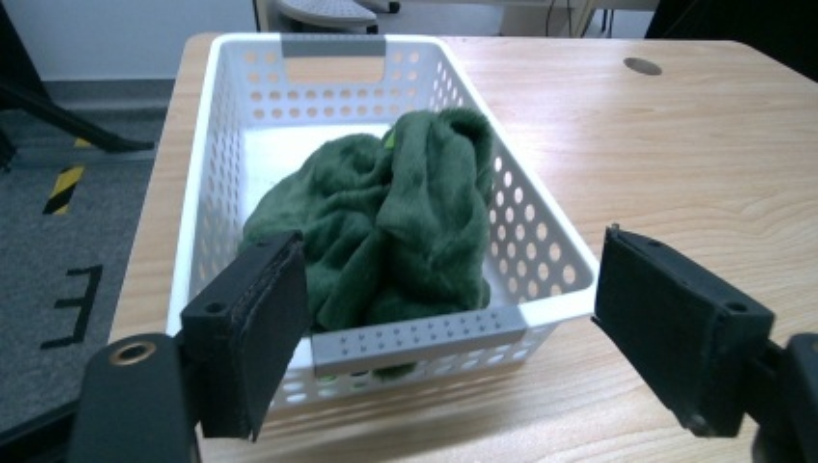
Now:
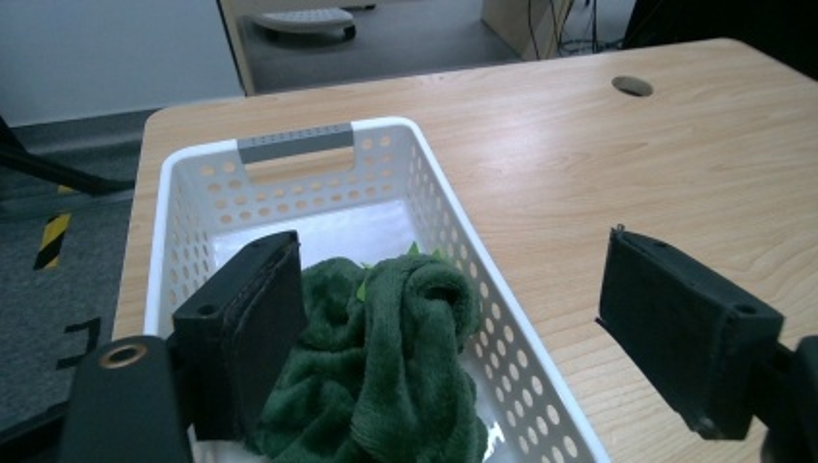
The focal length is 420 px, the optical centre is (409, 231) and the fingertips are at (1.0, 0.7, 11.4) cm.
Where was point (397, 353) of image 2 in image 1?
[423, 166]
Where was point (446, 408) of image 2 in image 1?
[464, 205]
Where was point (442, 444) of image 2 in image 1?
[458, 231]
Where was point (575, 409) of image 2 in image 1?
[577, 238]
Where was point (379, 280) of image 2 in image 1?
[409, 118]
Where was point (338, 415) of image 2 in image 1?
[357, 235]
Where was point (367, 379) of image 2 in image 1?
[395, 181]
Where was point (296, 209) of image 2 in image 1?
[323, 115]
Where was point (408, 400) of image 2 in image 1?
[428, 204]
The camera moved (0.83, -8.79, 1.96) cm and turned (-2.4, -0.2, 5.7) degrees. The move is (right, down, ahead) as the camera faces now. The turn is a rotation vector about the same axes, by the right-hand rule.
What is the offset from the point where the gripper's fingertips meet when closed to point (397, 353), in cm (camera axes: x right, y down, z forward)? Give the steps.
Same point in image 1: (423, 166)
Lens distortion: small
Without the rotation = (423, 166) rotated by (2.4, 0.2, -5.7) degrees = (417, 147)
Disparity in y = 147 - 353 = -206 px
Pixels from centre = 147 - 231 = -84 px
Depth = (focal length * move down - pixels from centre * move ahead) / disparity = (420 * (-8.79) - (-84) * 1.96) / (-206) = (-3691.8 - (-164.64)) / (-206) = -3527.16 / (-206) = 17.1 cm
Right of the camera = (x - centre x) * depth / focal length = (397 - 409) * 17.1 / 420 = -0.5 cm
Down from the camera = (y - centre y) * depth / focal length = (353 - 231) * 17.1 / 420 = 5.0 cm
From the fingertips = (right, down, depth) - fingertips = (-0.5, 5.0, 17.1) - (1.0, 0.7, 11.4) = (-1.5, 4.3, 5.7) cm
Would the fingertips close on that exact spot? no
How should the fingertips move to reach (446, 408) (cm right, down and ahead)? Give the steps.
Same point in image 1: (464, 205)
Lens distortion: small
Without the rotation = (464, 205) rotated by (2.4, 0.2, -5.7) degrees = (462, 182)
Disparity in y = 182 - 408 = -226 px
Pixels from centre = 182 - 231 = -49 px
Depth = (focal length * move down - pixels from centre * move ahead) / disparity = (420 * (-8.79) - (-49) * 1.96) / (-226) = (-3691.8 - (-96.04)) / (-226) = -3595.76 / (-226) = 15.9 cm
Right of the camera = (x - centre x) * depth / focal length = (446 - 409) * 15.9 / 420 = 1.4 cm
Down from the camera = (y - centre y) * depth / focal length = (408 - 231) * 15.9 / 420 = 6.7 cm
From the fingertips = (right, down, depth) - fingertips = (1.4, 6.7, 15.9) - (1.0, 0.7, 11.4) = (0.4, 6.0, 4.5) cm
Would the fingertips close on that exact spot? no
